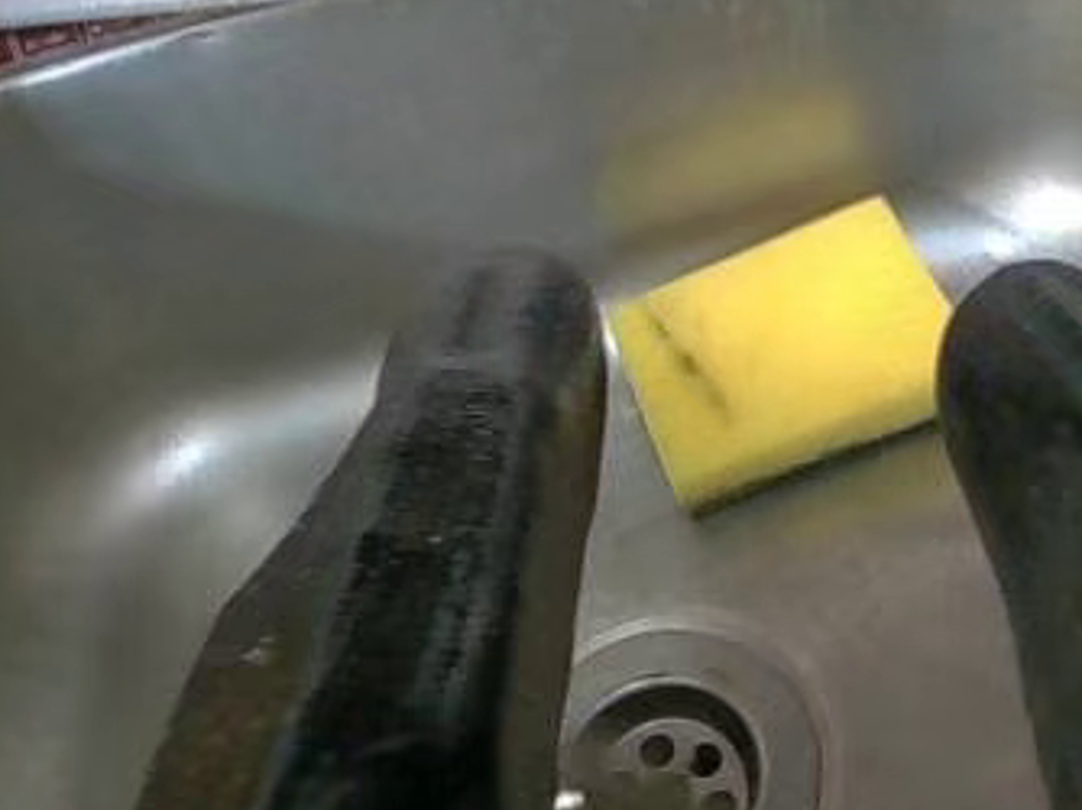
Operator: What width must the gripper clear to close on the yellow sponge?
Robot: Around 3.7 inches, I'd say.
